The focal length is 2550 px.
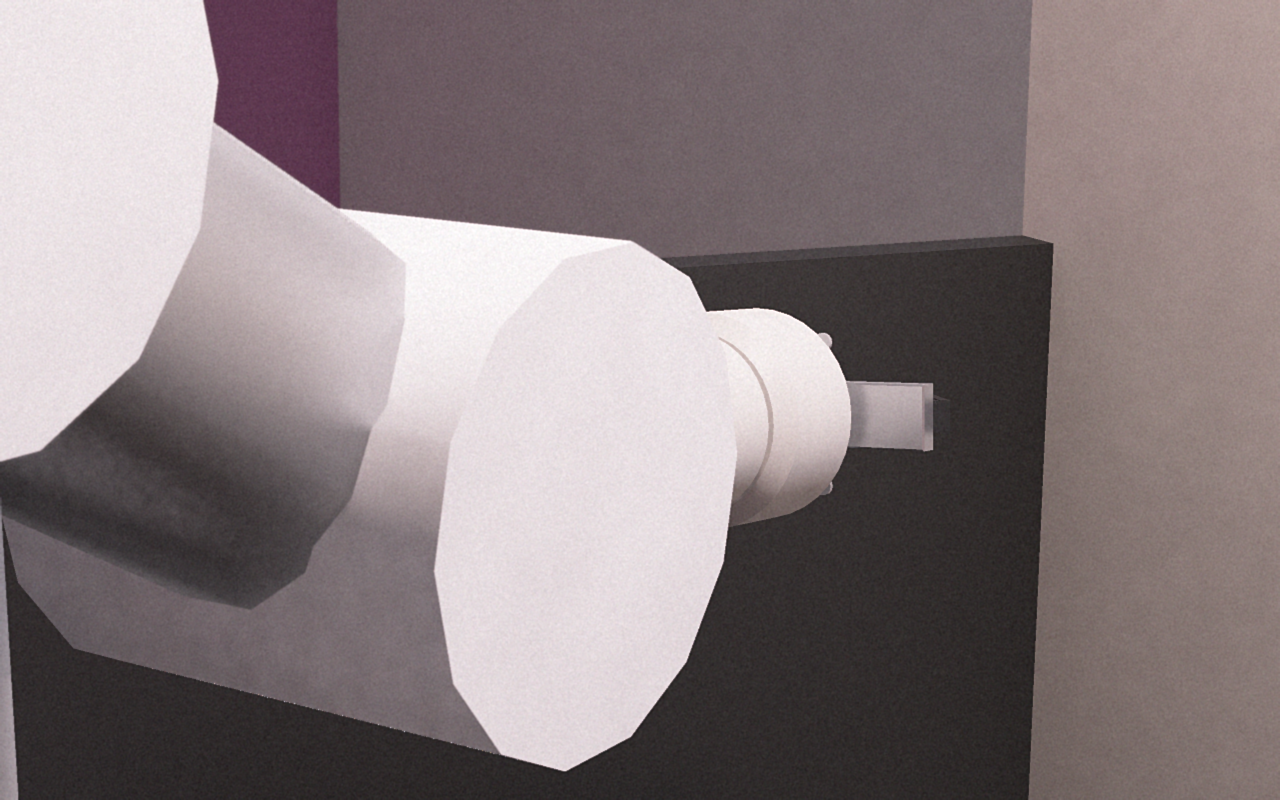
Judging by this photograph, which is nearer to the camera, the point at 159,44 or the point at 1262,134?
the point at 159,44

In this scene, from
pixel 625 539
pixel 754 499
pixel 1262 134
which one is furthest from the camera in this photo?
pixel 1262 134

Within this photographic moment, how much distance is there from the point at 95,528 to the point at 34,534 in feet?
0.248

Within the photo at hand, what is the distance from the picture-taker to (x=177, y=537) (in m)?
0.468

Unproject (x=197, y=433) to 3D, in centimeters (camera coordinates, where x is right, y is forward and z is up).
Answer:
(-7.7, 44.7, -0.6)

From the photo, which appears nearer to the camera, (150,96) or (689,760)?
(150,96)

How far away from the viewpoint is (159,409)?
437 millimetres

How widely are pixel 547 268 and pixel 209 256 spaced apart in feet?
0.253

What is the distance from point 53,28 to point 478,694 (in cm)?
16.5

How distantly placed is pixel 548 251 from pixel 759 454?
0.506 feet

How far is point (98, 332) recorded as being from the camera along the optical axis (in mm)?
394

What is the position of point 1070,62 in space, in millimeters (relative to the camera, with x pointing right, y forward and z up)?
(148, 876, 116)

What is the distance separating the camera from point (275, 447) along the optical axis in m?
0.461

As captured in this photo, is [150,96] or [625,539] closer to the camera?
[150,96]

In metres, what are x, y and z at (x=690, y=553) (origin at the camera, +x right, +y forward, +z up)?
(0.011, 0.546, -0.033)

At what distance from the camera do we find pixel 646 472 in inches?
20.75

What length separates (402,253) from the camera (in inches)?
20.03

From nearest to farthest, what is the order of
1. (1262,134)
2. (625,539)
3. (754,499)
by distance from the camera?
1. (625,539)
2. (754,499)
3. (1262,134)

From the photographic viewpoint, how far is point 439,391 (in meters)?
0.476

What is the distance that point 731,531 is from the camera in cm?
86.4

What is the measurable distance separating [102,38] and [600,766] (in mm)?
511

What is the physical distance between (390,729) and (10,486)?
39.6 cm

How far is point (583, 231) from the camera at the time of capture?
4.142 metres
